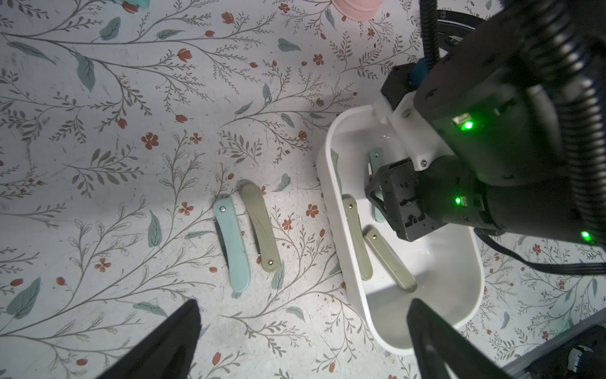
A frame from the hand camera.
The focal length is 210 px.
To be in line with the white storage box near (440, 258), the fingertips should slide 0.193 m to the right.
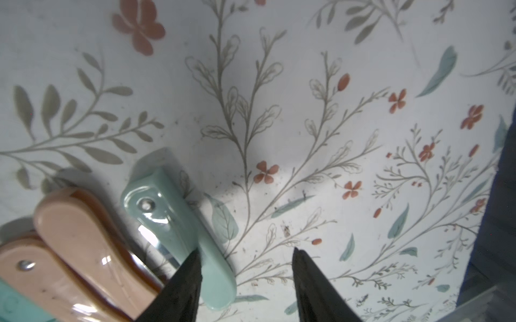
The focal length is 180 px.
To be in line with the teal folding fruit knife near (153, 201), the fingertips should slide 0.044 m to the left.
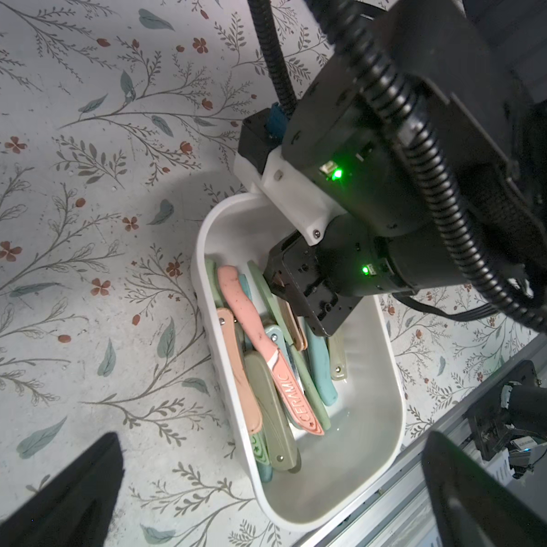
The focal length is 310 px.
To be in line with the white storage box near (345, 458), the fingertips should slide 0.072 m to the right.
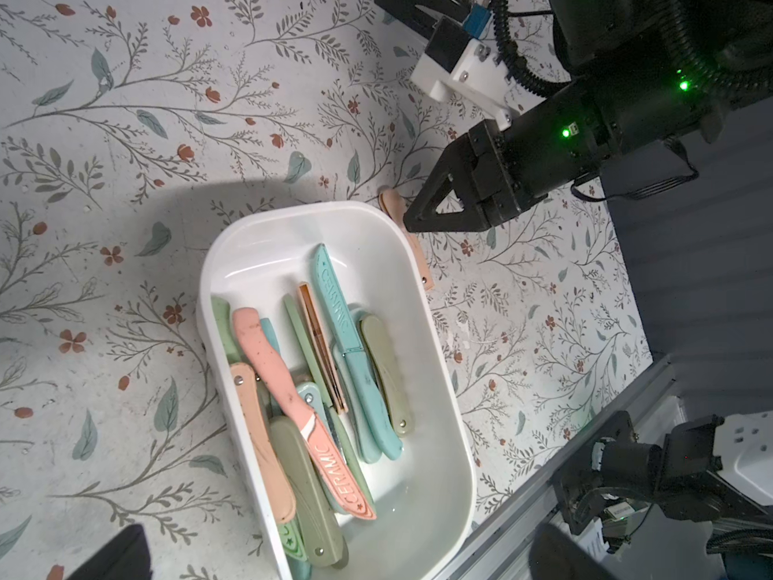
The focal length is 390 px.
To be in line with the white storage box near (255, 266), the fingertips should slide 0.061 m to the left.
